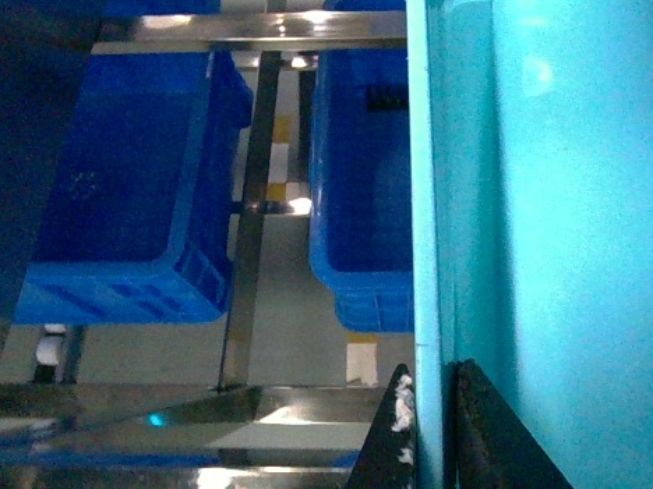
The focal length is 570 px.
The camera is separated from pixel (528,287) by 18 centimetres.
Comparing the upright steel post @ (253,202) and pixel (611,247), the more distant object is the upright steel post @ (253,202).
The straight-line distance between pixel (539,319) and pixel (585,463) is 4 centimetres.
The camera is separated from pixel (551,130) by 19 centimetres.
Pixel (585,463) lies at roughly 16 centimetres from the camera.
